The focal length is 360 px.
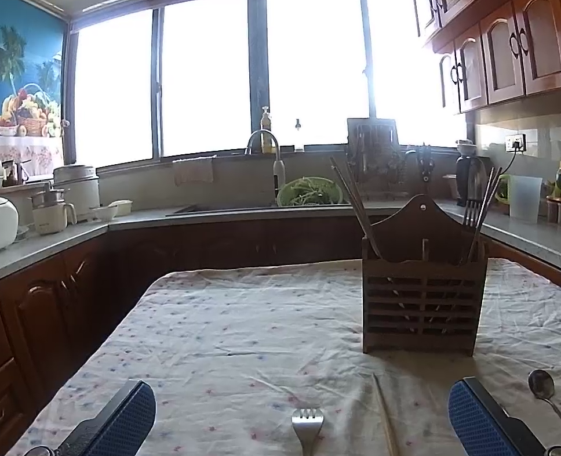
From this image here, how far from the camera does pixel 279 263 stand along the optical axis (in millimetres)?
1460

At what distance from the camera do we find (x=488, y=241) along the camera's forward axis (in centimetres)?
95.2

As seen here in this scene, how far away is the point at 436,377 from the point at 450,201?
149.3cm

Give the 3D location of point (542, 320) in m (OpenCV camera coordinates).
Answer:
(0.399, 0.127, 0.424)

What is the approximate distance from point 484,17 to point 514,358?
1.53 metres

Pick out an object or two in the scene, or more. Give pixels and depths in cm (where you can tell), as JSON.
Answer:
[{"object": "slatted wooden utensil holder", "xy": [423, 299], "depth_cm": 37.9}, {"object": "sink", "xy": [223, 207]}, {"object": "cloth-covered table", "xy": [223, 339], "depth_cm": 46.3}, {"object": "metal spoon", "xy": [541, 384], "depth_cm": 26.9}]

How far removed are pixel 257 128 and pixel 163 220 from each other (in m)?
0.91

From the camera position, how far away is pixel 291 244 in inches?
56.83

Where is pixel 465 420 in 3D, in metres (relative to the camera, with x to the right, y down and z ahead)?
(0.056, 0.056, 0.086)

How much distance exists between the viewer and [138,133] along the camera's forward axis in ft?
7.07

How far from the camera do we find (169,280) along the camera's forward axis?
70.8 centimetres

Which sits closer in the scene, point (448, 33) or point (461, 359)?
point (461, 359)

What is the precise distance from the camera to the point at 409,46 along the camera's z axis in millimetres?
1975

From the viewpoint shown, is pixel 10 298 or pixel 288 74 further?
pixel 288 74

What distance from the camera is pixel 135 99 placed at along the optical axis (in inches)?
83.52

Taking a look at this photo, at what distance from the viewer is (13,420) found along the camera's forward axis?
2.375 ft

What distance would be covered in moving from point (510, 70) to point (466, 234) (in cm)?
117.0

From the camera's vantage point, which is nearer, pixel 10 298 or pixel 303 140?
pixel 10 298
